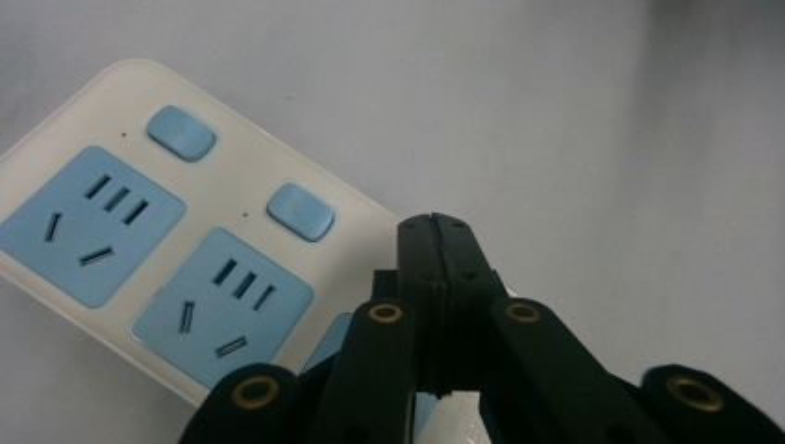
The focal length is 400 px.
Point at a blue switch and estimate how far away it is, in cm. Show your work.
Location: (178, 132)
Edges: (155, 116), (207, 151)
Size in pixels = sqrt((207 - 155)^2 + (151 - 116)^2) = 63 px
Physical size: about 1.9 cm
Distance = focal length * physical size / size in pixels = 400 * 1.9 / 63 = 12.1 cm
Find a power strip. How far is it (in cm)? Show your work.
Location: (200, 246)
Edges: (32, 133), (334, 337)
Size in pixels = sqrt((334 - 32)^2 + (337 - 133)^2) = 364 px
Physical size: about 10.1 cm
Distance = focal length * physical size / size in pixels = 400 * 10.1 / 364 = 11.1 cm
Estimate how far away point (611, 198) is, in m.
0.170
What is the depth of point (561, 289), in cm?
15.4
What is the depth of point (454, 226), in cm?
9.8
